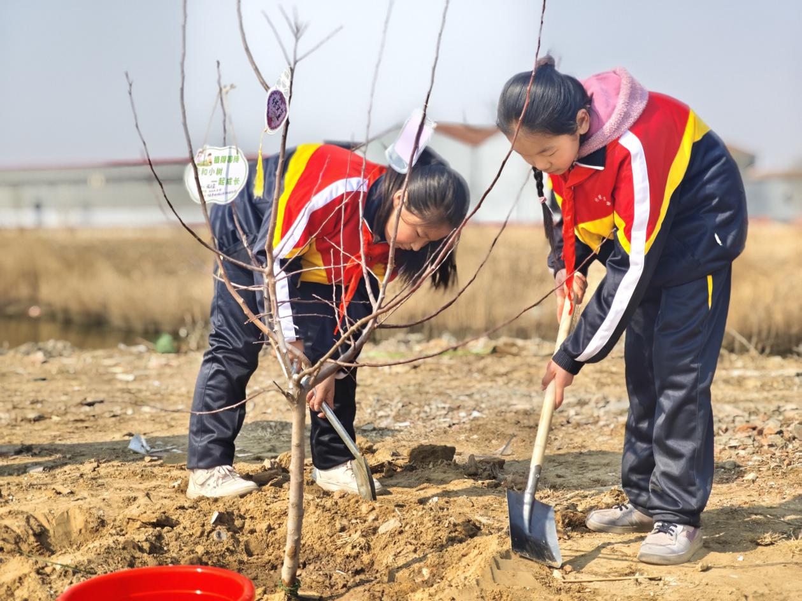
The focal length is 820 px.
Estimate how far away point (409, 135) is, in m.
2.863
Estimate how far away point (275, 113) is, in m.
2.266
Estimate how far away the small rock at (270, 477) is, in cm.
356.1
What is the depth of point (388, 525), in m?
2.980
